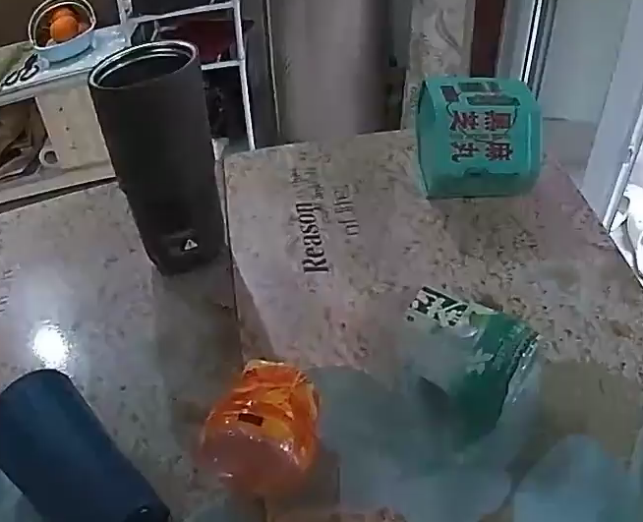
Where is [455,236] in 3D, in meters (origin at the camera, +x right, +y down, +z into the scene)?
(0.114, -0.023, 0.512)

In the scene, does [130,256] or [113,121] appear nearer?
[113,121]

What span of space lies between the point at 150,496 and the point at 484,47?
1.587m

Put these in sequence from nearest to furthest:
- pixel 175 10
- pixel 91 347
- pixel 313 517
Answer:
pixel 313 517 < pixel 91 347 < pixel 175 10

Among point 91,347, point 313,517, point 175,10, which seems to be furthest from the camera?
point 175,10

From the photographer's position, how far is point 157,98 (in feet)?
1.239

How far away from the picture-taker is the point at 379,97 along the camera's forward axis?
6.154ft

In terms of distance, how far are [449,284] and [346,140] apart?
0.736ft

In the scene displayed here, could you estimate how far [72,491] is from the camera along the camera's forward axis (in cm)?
30.2

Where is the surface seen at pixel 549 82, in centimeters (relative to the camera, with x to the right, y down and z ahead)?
(65.8, -56.3, 168.0)

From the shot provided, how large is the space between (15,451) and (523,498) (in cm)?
31.6

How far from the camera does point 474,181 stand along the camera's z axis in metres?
0.508

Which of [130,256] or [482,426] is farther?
[130,256]

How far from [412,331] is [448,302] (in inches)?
1.18

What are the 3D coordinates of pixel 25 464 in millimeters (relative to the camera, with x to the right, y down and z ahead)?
(-179, 110, 313)

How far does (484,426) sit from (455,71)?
1416mm

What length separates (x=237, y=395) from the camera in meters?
0.342

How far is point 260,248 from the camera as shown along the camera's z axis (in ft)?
1.691

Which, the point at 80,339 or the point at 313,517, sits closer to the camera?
the point at 313,517

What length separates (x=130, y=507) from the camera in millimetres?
299

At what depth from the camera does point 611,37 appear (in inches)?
57.29

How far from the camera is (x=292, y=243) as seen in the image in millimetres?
518

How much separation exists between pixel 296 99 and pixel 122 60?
142.9cm
